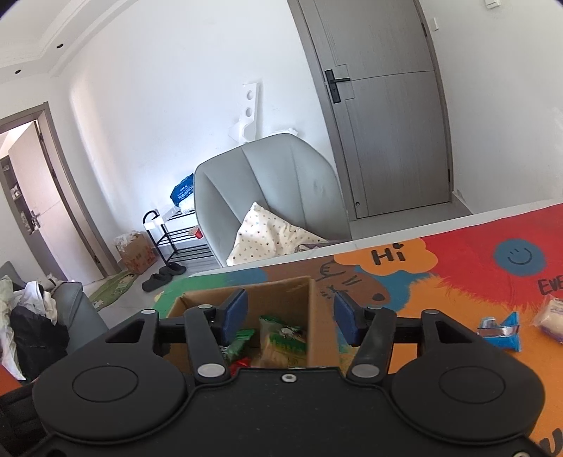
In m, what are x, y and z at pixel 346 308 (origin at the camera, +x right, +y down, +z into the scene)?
(0.024, 0.032, 0.105)

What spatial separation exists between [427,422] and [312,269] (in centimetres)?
38.7

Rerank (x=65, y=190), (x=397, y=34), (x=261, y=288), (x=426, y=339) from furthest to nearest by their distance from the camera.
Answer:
1. (x=65, y=190)
2. (x=397, y=34)
3. (x=261, y=288)
4. (x=426, y=339)

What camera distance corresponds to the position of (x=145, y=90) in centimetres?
161.7

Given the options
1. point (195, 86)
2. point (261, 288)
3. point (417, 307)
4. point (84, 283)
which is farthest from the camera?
point (84, 283)

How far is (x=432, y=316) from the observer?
0.268 feet

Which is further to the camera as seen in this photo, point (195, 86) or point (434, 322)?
point (195, 86)

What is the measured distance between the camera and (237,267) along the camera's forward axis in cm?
49.8

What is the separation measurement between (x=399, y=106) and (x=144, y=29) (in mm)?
2015

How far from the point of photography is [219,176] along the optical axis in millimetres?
796

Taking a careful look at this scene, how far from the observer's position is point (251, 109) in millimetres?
1589

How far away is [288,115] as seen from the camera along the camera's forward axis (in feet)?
5.386

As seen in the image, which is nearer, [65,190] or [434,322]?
[434,322]

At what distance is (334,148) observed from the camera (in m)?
1.717

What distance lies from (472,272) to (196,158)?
1948 millimetres

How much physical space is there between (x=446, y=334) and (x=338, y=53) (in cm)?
178.7

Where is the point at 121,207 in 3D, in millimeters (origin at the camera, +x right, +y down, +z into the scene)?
(-1655, -238, 2200)

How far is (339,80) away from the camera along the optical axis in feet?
4.858

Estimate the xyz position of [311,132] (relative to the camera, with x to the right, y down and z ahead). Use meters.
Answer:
(0.149, -0.675, 1.680)

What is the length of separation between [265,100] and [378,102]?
754mm

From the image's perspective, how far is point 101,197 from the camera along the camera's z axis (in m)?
2.150

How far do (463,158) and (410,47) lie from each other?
81.7 cm

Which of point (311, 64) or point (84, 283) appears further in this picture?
point (84, 283)
